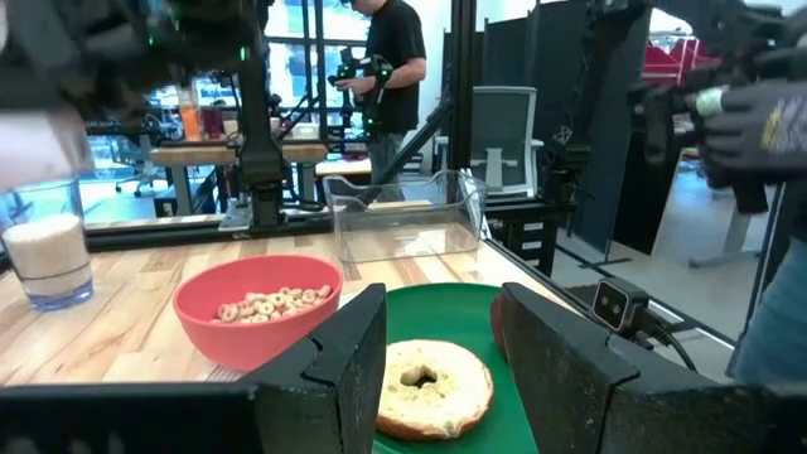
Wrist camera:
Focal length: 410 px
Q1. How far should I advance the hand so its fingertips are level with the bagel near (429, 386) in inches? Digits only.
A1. 6.3

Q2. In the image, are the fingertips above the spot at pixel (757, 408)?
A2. yes

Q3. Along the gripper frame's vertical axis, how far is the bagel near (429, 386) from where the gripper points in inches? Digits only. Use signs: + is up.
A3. -6.6

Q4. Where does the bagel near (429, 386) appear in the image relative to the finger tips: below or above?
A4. below

